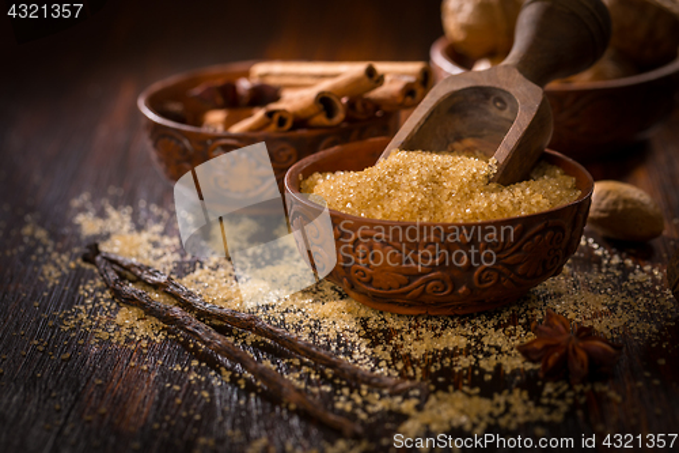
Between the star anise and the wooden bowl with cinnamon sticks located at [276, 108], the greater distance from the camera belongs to the wooden bowl with cinnamon sticks.
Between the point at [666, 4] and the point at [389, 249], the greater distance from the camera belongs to the point at [666, 4].
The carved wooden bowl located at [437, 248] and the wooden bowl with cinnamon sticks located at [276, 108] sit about 11.7 cm from each other.
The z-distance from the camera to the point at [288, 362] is 32.0 cm.
